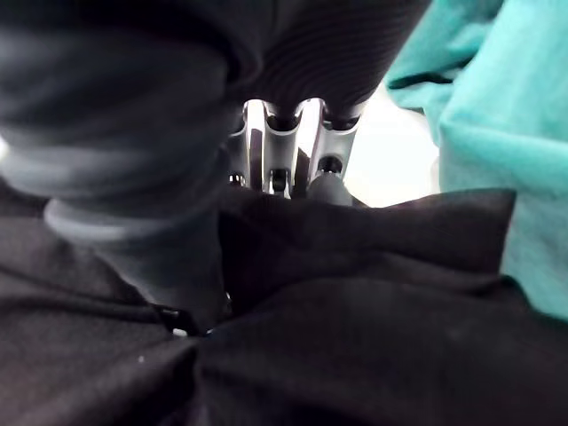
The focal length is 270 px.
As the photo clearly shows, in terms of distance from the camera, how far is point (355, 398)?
69mm

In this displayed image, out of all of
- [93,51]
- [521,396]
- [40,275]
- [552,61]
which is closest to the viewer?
[93,51]

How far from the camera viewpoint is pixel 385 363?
0.072 m

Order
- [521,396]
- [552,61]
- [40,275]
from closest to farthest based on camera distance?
[521,396] → [552,61] → [40,275]

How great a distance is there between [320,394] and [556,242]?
83 mm

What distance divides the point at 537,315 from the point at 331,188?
0.238 feet

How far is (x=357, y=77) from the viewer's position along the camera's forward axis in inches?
2.57

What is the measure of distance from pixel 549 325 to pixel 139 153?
0.110 m

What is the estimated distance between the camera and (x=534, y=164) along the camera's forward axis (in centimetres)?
8.2

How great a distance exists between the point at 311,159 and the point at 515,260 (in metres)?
0.077

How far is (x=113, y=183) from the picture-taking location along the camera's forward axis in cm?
4.7

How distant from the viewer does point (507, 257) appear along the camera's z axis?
0.086 metres

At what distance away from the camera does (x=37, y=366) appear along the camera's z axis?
95 millimetres

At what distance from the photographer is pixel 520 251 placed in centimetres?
8.5

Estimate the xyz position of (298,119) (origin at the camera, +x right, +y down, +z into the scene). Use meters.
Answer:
(0.007, -0.035, 0.089)

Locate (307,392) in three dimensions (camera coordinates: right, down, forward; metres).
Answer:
(0.008, 0.045, 0.071)

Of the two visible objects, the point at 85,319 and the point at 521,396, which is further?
the point at 85,319

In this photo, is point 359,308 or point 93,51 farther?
point 359,308

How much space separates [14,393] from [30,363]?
0.010 m

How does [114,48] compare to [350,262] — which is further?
[350,262]

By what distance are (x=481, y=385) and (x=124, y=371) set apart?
0.100 m

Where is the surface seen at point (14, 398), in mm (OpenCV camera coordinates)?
(-89, 59, 88)

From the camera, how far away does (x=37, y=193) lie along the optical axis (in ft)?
0.156
